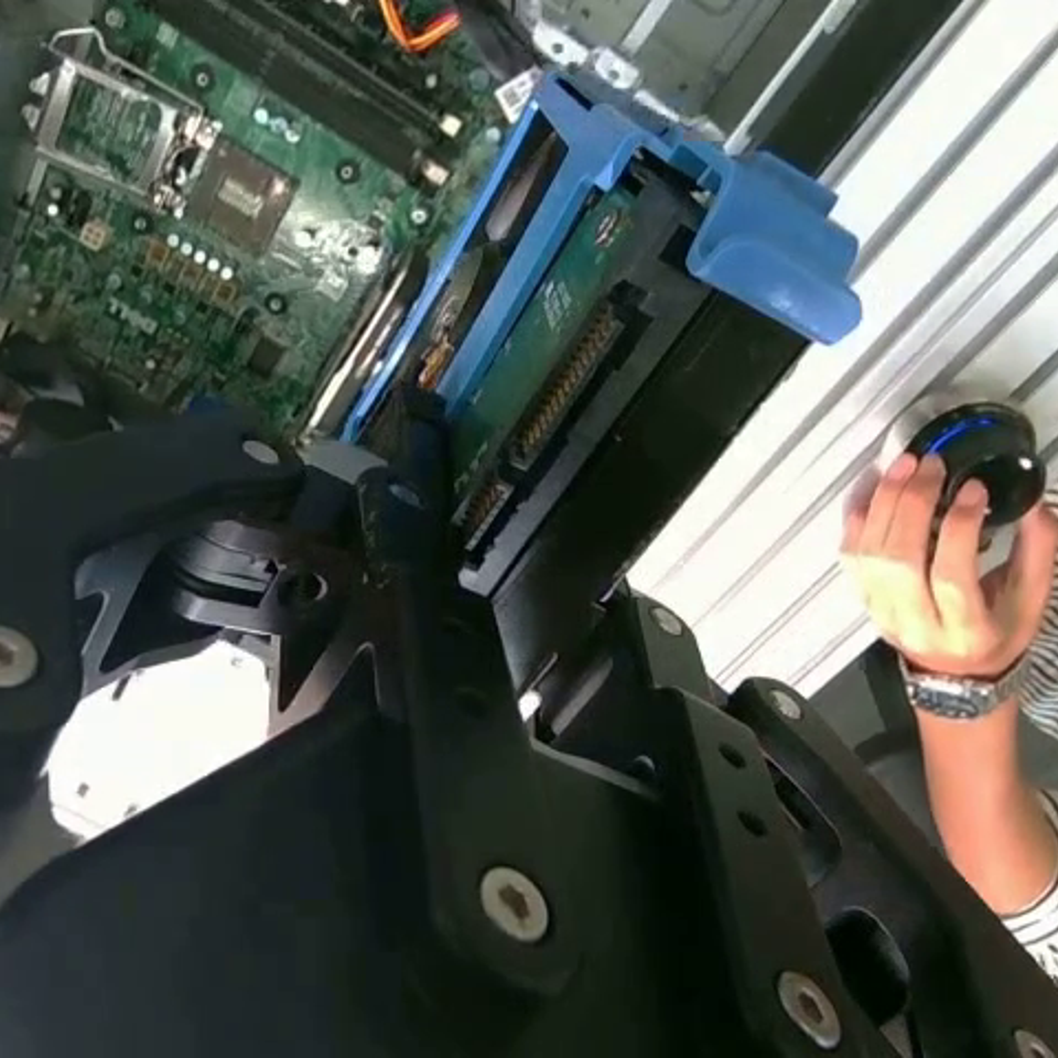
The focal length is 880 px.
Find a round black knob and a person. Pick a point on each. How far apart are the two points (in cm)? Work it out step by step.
Round black knob: at (977, 455), depth ≈ 42.6 cm
Person: at (931, 563), depth ≈ 43.9 cm
Gap across the image ≈ 5.6 cm
Depth gap = 43.9 − 42.6 = 1.3 cm
Total distance = √(gap across the image² + depth gap²) = √(5.6² + 1.3²) = 5.7 cm
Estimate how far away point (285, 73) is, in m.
0.38
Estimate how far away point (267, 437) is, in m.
0.11
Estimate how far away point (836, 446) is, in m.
0.48
